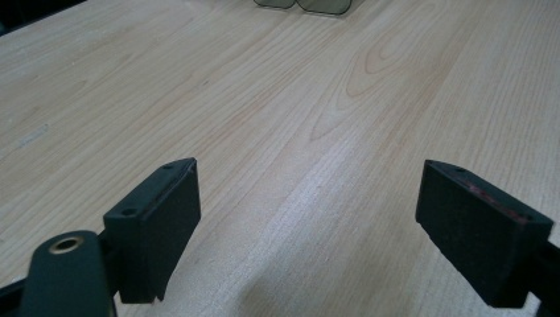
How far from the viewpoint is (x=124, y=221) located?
64 millimetres

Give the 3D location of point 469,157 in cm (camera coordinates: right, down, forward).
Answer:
(9.5, 0.0, 14.3)

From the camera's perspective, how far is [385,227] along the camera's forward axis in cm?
12.6

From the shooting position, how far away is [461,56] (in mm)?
200

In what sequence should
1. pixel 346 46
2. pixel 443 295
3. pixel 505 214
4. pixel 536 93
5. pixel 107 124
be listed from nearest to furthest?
pixel 505 214
pixel 443 295
pixel 536 93
pixel 107 124
pixel 346 46

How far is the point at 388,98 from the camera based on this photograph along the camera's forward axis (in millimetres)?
182

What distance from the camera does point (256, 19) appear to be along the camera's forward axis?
29.2 cm

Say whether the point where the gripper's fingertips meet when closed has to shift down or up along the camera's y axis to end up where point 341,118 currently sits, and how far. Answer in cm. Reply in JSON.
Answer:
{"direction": "up", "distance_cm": 3.2}

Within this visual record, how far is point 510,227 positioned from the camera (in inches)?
2.43

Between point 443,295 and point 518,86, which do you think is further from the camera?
point 518,86

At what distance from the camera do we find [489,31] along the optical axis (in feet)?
0.71

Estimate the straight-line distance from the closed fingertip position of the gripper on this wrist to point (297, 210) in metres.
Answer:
0.03

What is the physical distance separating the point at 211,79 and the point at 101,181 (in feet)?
0.36

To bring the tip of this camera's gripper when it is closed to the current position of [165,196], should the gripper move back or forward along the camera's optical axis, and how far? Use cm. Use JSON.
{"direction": "back", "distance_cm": 3.8}

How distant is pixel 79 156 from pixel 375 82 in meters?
0.20

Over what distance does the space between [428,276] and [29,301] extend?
0.390 ft

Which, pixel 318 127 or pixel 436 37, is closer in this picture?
pixel 318 127

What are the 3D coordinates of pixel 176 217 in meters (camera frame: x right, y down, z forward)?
(-0.030, 0.017, 0.081)

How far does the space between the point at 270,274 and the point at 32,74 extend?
32.2cm

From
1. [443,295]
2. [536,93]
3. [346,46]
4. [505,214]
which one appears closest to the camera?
[505,214]

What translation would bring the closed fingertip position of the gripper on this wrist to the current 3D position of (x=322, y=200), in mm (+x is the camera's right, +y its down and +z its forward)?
(11, 13, 26)

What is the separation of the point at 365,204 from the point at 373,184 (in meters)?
0.01

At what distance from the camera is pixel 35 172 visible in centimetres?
18.5

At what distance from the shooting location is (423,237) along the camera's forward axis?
12.0 cm

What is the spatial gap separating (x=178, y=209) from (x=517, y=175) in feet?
0.49

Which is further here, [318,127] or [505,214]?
[318,127]

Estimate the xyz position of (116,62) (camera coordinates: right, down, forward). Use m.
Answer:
(-0.157, -0.093, 0.274)
